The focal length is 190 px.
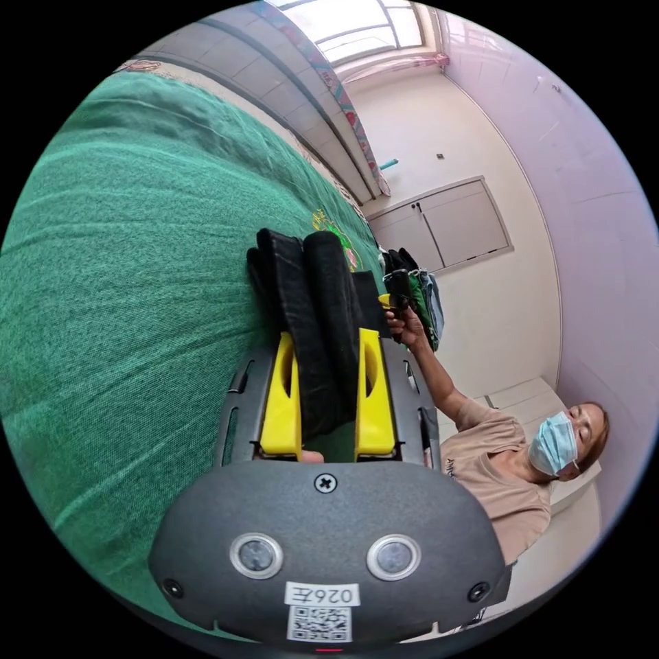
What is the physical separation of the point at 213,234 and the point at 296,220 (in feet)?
0.75

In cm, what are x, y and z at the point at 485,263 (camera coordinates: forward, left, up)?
(238.0, -246.8, 113.2)

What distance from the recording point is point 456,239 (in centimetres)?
247.0

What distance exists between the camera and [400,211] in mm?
2581

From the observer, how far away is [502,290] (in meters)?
2.38

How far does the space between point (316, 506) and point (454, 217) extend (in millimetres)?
3554

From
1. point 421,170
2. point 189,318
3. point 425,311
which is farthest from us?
point 421,170

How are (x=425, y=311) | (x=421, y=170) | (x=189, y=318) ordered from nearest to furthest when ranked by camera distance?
(x=189, y=318), (x=425, y=311), (x=421, y=170)

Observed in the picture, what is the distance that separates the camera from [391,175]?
235.4 centimetres

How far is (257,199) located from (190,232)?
16.2cm

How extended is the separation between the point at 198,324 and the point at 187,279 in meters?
0.04

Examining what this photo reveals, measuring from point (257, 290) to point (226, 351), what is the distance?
0.08 m

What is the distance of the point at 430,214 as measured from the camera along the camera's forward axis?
2457 millimetres

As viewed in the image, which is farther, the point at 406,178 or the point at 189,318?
the point at 406,178

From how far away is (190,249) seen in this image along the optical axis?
5.52 inches

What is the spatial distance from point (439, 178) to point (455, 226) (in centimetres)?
82.6

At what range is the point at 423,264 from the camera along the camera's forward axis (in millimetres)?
2801

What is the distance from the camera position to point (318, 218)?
46.8cm

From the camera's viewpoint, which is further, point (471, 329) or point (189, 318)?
point (471, 329)

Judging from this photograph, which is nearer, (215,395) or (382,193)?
(215,395)

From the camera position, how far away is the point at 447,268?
2.66 meters

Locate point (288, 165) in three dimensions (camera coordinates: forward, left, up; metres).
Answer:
(0.372, 0.108, 0.428)

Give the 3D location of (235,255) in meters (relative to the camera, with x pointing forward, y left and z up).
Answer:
(0.189, 0.106, 0.088)
